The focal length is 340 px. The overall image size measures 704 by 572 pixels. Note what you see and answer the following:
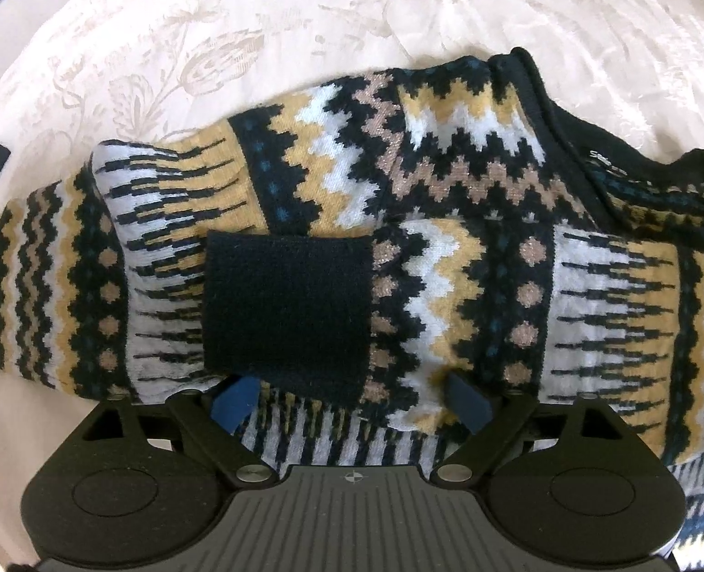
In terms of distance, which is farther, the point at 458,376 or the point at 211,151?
the point at 211,151

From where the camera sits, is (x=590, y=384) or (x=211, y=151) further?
(x=211, y=151)

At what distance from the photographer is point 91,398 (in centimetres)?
12.6

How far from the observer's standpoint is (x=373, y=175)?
13.8 cm

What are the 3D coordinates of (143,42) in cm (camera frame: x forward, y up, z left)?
(16.8, 18.6, 15.8)

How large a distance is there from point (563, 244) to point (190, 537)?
0.156 meters

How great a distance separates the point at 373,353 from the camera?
126mm

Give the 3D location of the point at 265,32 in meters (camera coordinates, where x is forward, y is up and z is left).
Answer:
(0.160, 0.156, 0.053)

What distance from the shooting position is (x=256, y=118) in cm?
14.3

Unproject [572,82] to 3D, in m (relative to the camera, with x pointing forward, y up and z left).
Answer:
(0.150, 0.129, -0.137)

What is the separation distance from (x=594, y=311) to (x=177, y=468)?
158 mm

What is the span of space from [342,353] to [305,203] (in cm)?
6.3

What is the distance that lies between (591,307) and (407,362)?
0.279 ft

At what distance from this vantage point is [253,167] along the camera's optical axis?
0.457 feet

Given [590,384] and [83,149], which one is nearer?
[590,384]

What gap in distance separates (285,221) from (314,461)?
97 mm

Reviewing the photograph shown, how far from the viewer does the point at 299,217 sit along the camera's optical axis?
136 mm

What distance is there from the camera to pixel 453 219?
131mm

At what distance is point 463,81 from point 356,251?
0.336ft

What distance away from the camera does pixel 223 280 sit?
0.417 ft

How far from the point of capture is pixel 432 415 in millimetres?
122
